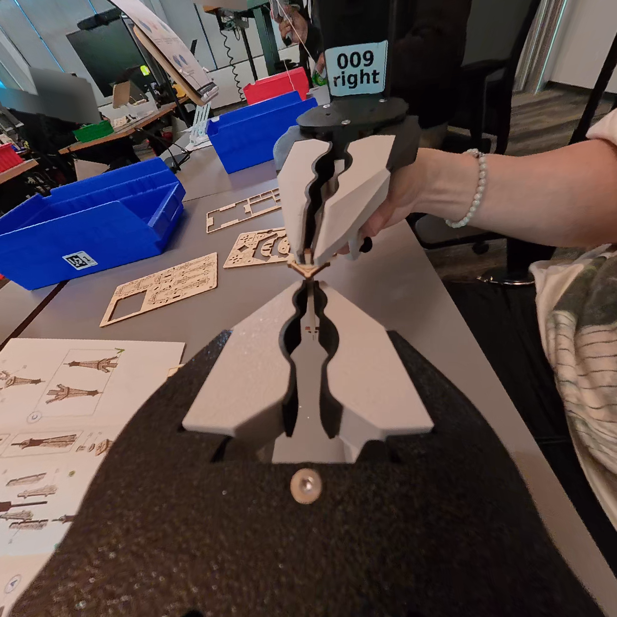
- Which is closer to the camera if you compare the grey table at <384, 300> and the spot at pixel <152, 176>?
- the grey table at <384, 300>
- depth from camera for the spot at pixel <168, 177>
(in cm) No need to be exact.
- approximately 54 cm
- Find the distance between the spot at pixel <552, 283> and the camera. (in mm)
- approximately 258 mm
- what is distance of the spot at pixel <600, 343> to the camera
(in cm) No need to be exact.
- approximately 19 cm
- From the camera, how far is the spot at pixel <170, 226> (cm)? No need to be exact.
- approximately 50 cm
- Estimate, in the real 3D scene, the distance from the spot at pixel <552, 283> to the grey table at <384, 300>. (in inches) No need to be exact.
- approximately 7 in
